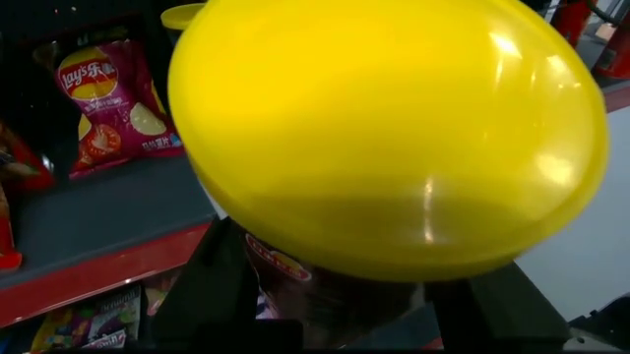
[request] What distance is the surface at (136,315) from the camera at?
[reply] 71.0 cm
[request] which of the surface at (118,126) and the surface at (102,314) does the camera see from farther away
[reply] the surface at (102,314)
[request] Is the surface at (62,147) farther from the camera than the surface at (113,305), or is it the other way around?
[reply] the surface at (113,305)
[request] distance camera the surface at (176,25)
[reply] 31.6 cm
